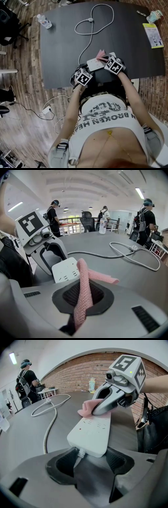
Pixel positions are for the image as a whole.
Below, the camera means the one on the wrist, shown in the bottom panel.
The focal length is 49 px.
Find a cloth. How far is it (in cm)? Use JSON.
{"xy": [89, 407], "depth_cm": 12.5}
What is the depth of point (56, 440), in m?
0.115
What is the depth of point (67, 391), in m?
1.141
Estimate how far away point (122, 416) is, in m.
0.246
